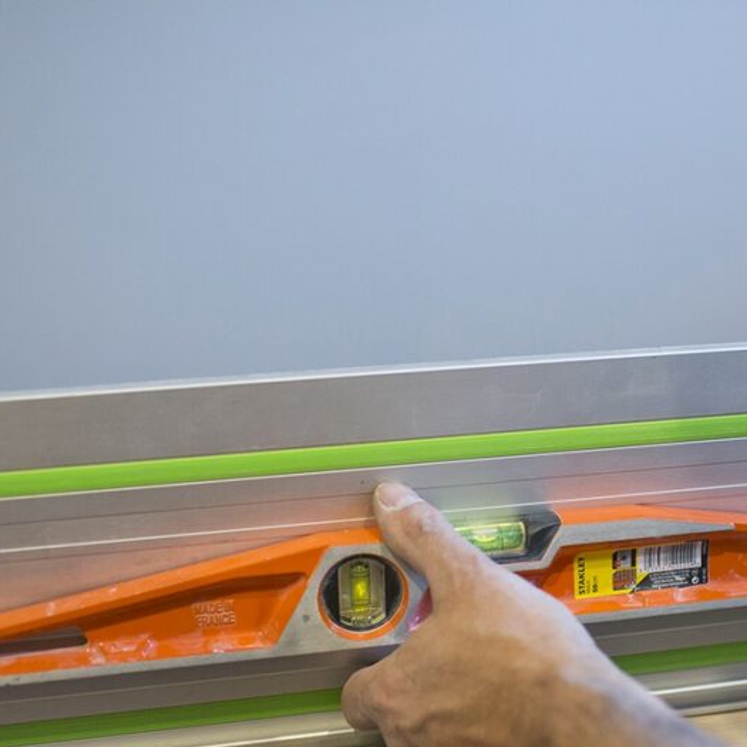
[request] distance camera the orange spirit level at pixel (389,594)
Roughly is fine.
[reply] Approx. 76 cm
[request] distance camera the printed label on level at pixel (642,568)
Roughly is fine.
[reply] Approx. 78 cm
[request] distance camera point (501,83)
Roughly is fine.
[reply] Approx. 93 cm
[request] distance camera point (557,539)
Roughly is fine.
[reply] Approx. 76 cm
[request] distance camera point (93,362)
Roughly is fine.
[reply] Approx. 93 cm
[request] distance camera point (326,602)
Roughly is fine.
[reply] Approx. 75 cm
